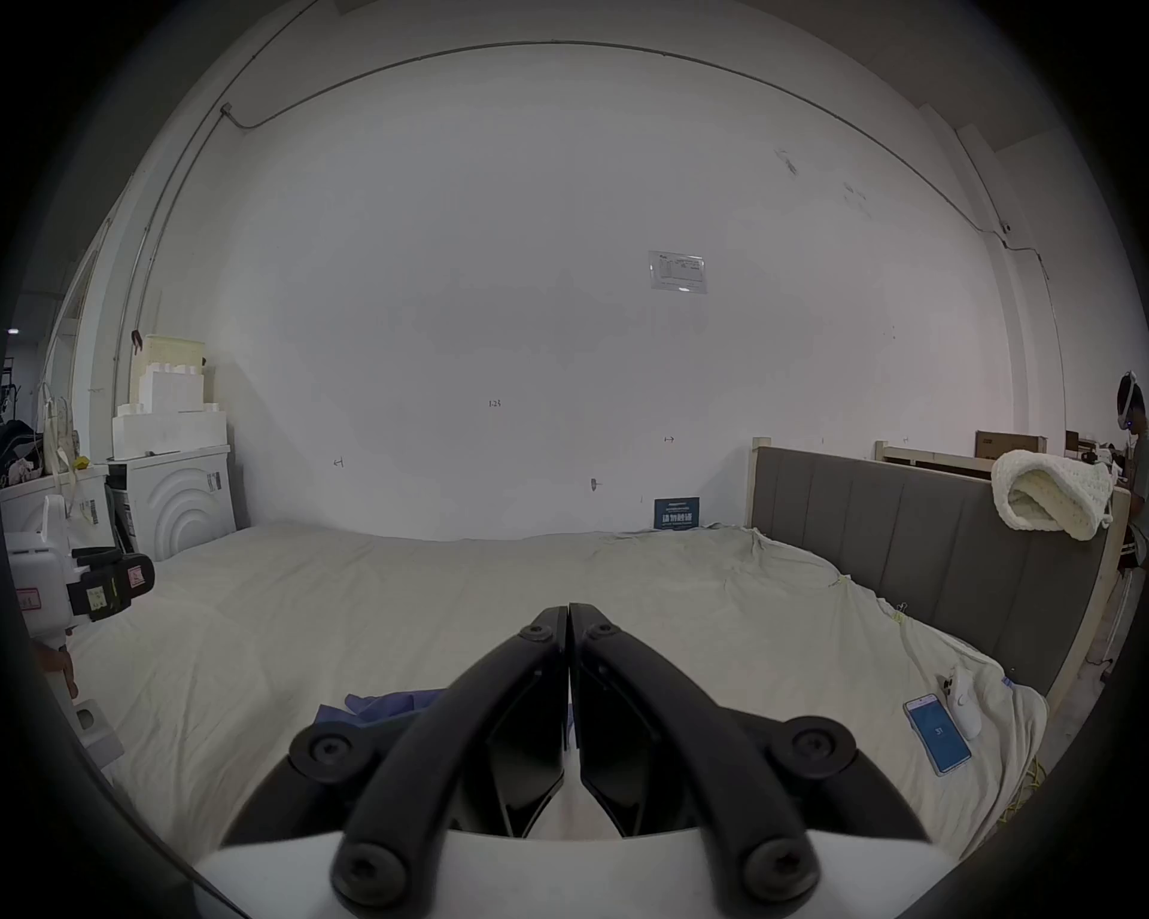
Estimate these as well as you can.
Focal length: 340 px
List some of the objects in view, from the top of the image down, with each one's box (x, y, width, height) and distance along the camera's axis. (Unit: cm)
1. dark blue sign: [654, 497, 46, 33], 121.9 cm
2. blue cloth: [314, 689, 129, 38], 31.6 cm

